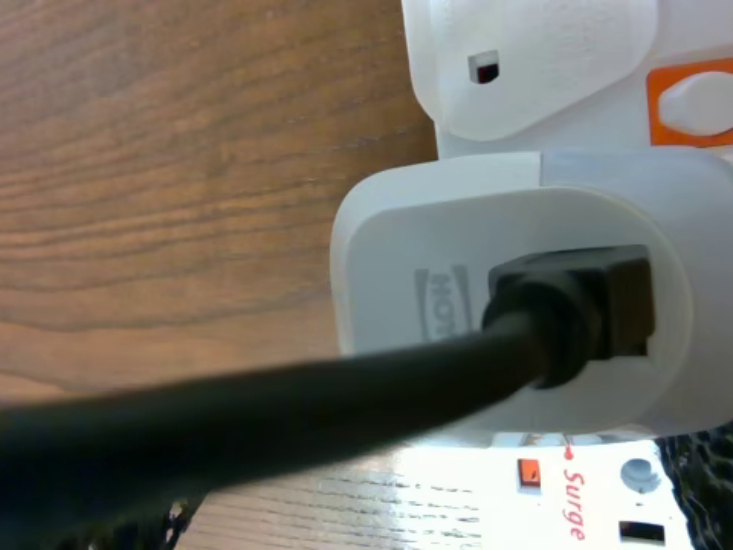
> Depth reading at the spot at pixel (x=712, y=242)? (in m) No need to be exact. Just the number.
0.06
> Which one is more in the foreground, the spot at pixel (x=361, y=75) or the spot at pixel (x=471, y=309)?
spot at pixel (x=471, y=309)
> Distance of the spot at pixel (x=419, y=171) from the lens? (in m) No need to be exact. Just the number.
0.08
> For my depth test, please say which of the spot at pixel (x=312, y=509) and the spot at pixel (x=611, y=164) is the farther object.
spot at pixel (x=312, y=509)
> Along the viewing direction, how far away is the spot at pixel (x=364, y=320)? (in m) No need to be exact. Just the number.
0.08
